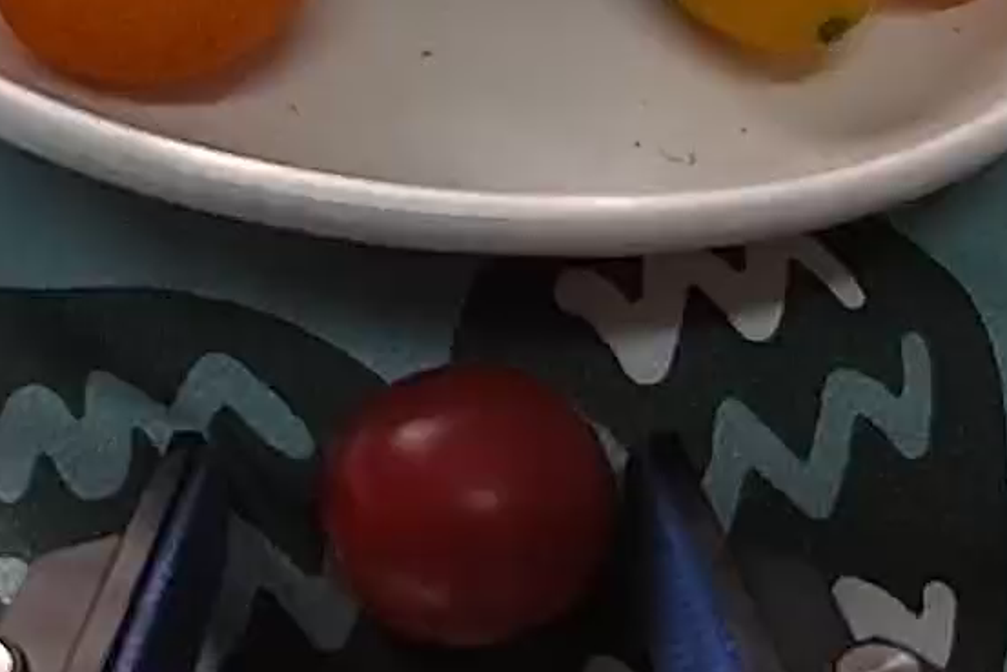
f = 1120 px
[request] is the red tomato seen at x=467, y=492 thinner than 4cm across
[reply] Yes.
[request] Work out whether the white plate or the red tomato seen at x=467, y=492 is the more distant one.
[reply] That's the white plate.
